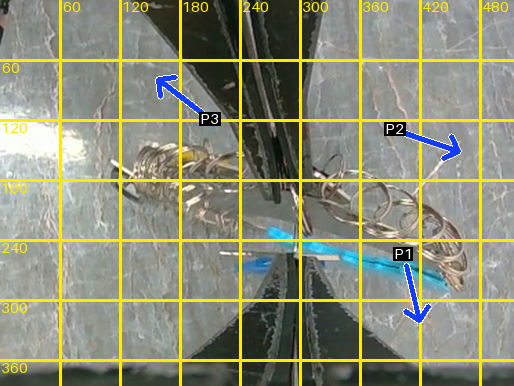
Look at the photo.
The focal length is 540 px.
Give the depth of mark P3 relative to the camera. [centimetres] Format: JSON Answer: {"value_cm": 36.4}
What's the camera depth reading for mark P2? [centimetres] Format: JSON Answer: {"value_cm": 41.6}
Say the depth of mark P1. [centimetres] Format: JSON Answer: {"value_cm": 38.6}
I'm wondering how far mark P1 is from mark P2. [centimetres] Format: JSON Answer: {"value_cm": 13.6}
